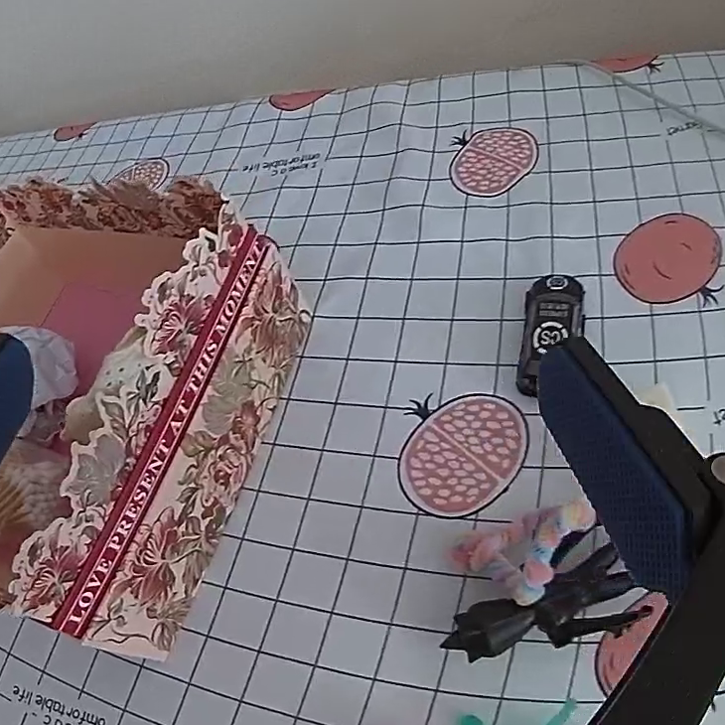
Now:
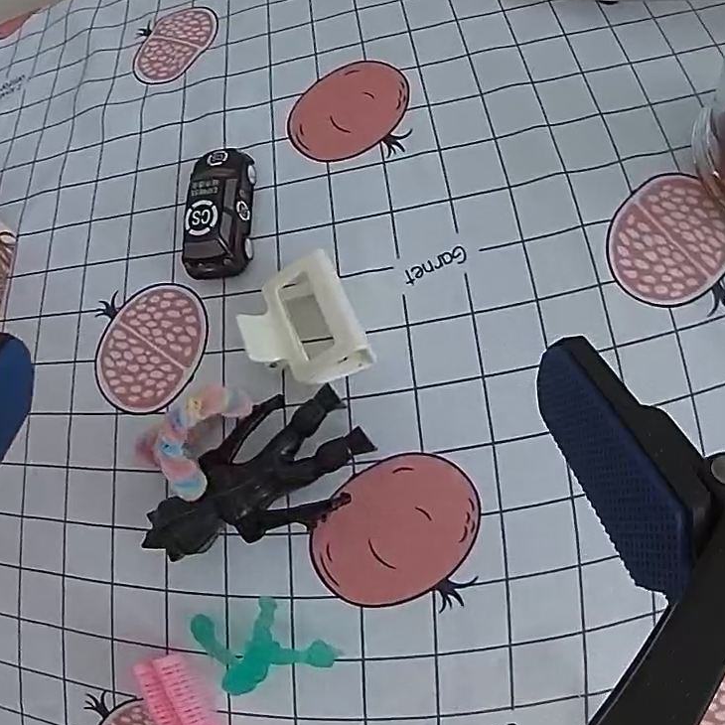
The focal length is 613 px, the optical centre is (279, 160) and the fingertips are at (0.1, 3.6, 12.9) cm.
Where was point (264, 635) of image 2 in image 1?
out of view
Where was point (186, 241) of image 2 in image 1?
[526, 358]
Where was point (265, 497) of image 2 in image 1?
[582, 606]
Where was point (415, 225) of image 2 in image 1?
[724, 372]
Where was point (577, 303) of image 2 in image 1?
out of view
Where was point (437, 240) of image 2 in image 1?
out of view
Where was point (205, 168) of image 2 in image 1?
[545, 290]
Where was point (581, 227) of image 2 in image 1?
out of view
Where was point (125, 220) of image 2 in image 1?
[444, 325]
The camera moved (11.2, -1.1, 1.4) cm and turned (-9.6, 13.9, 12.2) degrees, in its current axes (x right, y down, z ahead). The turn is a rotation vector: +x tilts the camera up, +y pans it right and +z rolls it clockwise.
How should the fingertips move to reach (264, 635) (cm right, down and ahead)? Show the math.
Match in image 1: out of view, so can't triangulate
Depth ≈ 20.0 cm
Right of the camera ≈ -0.7 cm
Down from the camera ≈ 19.9 cm
From the fingertips = (right, down, depth) - fingertips = (-0.7, 19.9, 20.0) - (0.1, 3.6, 12.9) = (-0.8, 16.3, 7.1) cm
Between the fingers? no
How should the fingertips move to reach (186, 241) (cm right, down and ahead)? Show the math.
Match in image 1: (526, 358)
Lens distortion: too large to triangulate
Depth ≈ 29.3 cm
Right of the camera = (x - centre x) * depth / focal length = (186 - 279) * 29.3 / 613 = -4.4 cm
Down from the camera = (y - centre y) * depth / focal length = (241 - 160) * 29.3 / 613 = 3.9 cm
From the fingertips = (right, down, depth) - fingertips = (-4.4, 3.9, 29.3) - (0.1, 3.6, 12.9) = (-4.5, 0.3, 16.4) cm
Between the fingers? no
